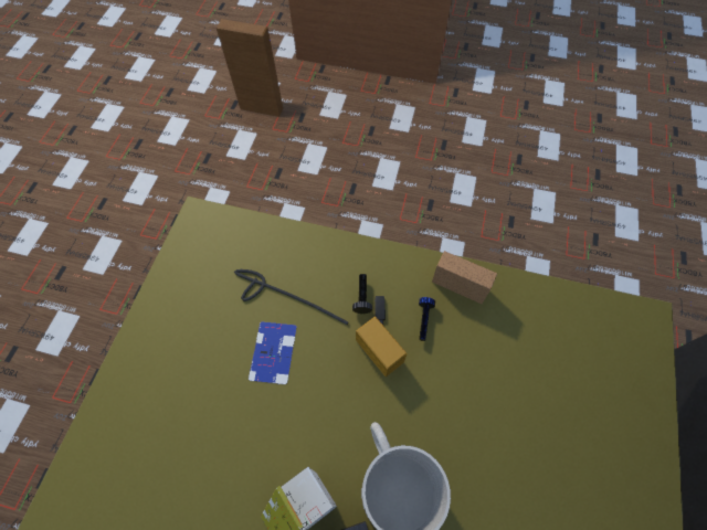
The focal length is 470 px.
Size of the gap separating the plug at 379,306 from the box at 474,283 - 78 mm
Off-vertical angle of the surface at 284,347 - 90 deg
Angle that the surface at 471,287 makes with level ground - 89 deg
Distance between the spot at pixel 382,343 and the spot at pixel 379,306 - 79 mm
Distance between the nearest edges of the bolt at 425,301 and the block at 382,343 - 35 mm
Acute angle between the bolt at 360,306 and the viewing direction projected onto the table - 3 deg
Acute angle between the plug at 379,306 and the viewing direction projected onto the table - 1 deg
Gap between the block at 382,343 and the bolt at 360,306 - 20 mm
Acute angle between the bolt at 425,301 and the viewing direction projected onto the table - 12 deg
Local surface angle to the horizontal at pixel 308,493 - 0 deg
